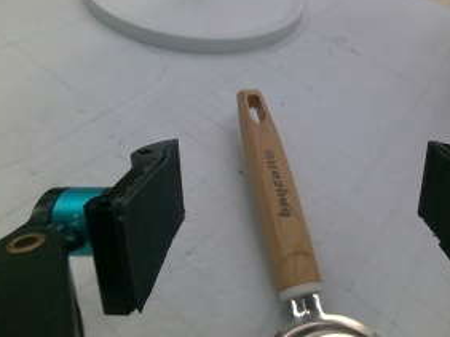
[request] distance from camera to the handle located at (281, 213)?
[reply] 16.8 cm
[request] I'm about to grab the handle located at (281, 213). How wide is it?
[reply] 2.1 cm
